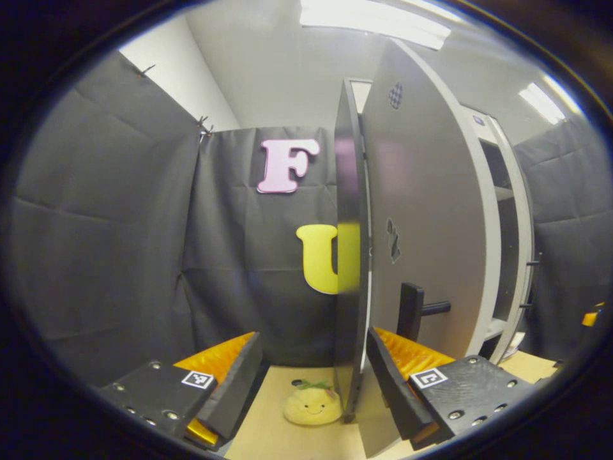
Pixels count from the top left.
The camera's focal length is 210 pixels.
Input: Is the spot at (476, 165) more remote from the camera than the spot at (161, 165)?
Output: Nope
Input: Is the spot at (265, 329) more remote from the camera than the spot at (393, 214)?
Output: Yep
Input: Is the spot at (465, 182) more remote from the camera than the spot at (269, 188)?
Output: Nope
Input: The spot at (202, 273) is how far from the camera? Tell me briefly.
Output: Maybe 797 mm.
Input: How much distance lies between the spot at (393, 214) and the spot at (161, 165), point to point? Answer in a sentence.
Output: I'd say 866 mm.
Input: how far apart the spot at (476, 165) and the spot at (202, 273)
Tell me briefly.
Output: About 945 mm.
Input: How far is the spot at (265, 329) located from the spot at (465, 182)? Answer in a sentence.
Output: It's about 905 mm.
